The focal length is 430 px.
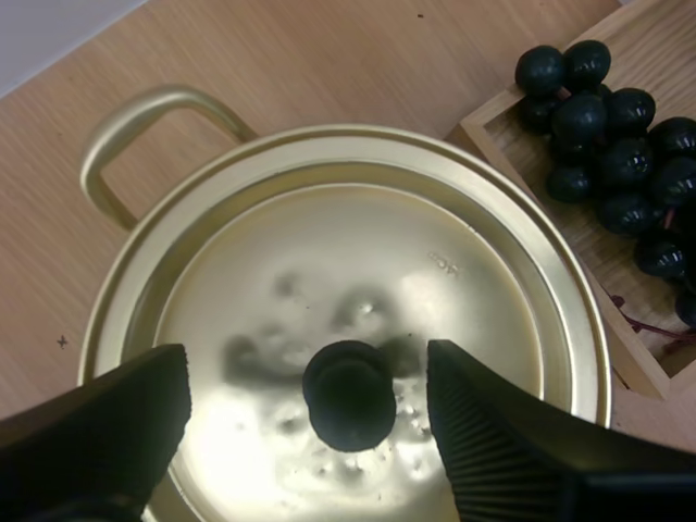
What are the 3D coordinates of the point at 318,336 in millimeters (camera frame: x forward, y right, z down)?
(136, -12, 25)

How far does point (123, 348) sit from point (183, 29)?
16.8cm

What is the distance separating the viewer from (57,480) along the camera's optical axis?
0.07 metres

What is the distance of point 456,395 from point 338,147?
86 mm

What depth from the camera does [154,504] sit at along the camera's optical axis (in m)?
0.13

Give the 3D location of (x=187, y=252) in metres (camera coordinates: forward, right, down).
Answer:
(0.140, -0.056, -0.002)

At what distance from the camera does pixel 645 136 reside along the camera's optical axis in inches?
7.21

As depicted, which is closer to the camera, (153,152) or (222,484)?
(222,484)

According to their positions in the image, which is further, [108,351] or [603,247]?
[603,247]

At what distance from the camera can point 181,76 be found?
0.21 metres

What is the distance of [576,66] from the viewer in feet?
0.60

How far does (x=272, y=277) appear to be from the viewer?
0.14m

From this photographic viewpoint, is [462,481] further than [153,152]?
No

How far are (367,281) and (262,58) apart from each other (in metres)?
0.14

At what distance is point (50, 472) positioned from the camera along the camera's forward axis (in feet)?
0.21

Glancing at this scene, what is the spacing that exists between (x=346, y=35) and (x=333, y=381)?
0.605ft

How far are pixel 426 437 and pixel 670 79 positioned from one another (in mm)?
221

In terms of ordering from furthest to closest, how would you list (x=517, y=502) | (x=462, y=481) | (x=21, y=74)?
(x=21, y=74) → (x=462, y=481) → (x=517, y=502)

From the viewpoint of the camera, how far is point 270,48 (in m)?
0.22

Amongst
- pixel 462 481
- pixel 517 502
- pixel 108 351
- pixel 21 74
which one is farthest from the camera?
pixel 21 74

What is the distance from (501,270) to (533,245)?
0.044 feet

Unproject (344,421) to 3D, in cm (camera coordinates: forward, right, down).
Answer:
(11.0, -0.3, 4.2)

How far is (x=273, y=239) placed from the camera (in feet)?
0.47
